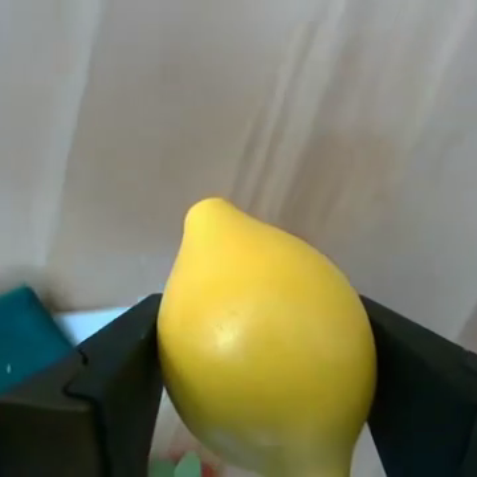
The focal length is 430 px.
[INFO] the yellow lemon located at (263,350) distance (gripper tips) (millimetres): 35
